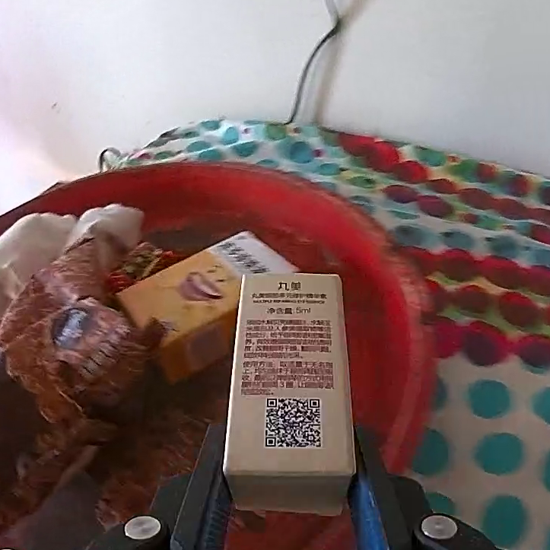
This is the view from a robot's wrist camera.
In this photo, which way must the yellow box at column 195, row 295 travel vertically to reach the small beige box at column 287, row 456: up or down?
down
Which side of the image would the small beige box at column 287, row 456 move toward on its way to the yellow box at column 195, row 295, the left or the right?
left
to bring the small beige box at column 287, row 456 to the yellow box at column 195, row 295, closer to camera or farther from camera?
farther
Compared with 10 millimetres, is the small beige box at column 287, row 456 narrower? True or false?
false
